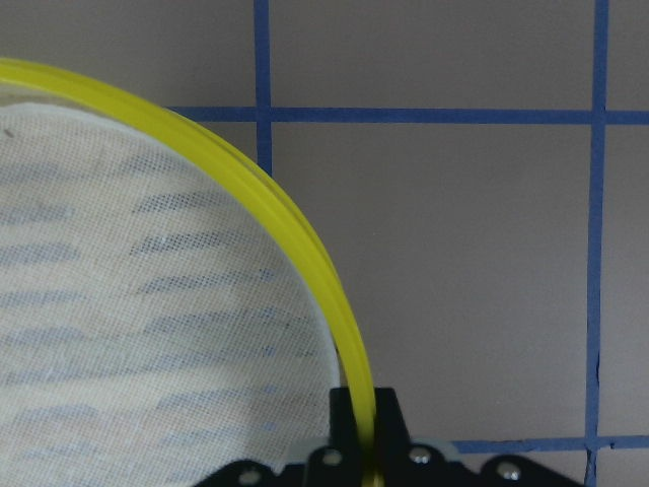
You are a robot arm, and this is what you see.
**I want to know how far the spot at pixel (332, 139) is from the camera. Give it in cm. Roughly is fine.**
Its depth is about 32 cm.

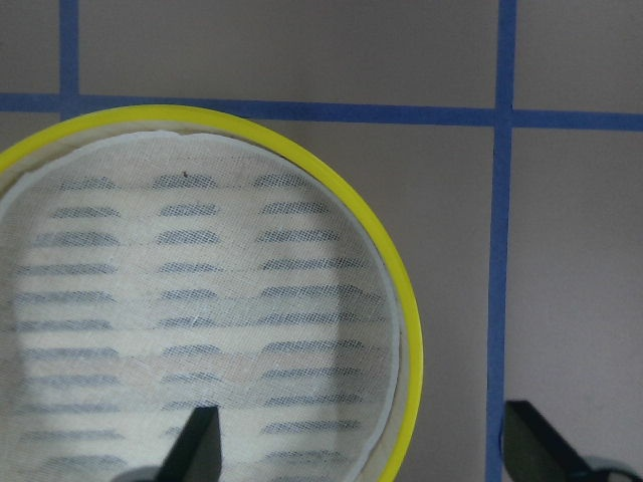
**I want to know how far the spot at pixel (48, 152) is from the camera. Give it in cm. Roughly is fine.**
Its depth is about 21 cm.

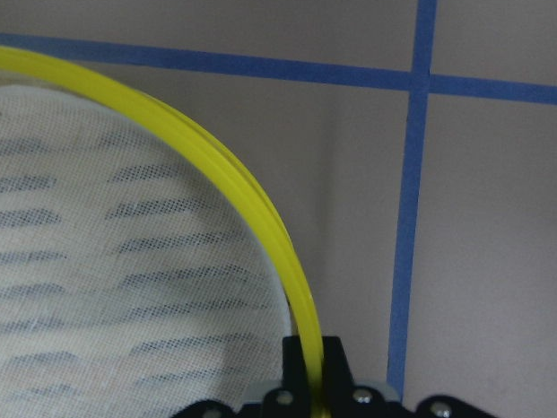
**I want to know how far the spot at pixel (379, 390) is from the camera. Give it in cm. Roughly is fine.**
Its depth is about 12 cm.

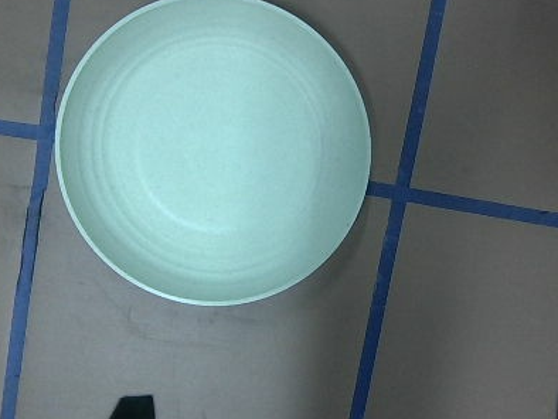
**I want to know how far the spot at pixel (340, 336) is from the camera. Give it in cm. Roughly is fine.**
Its depth is about 47 cm.

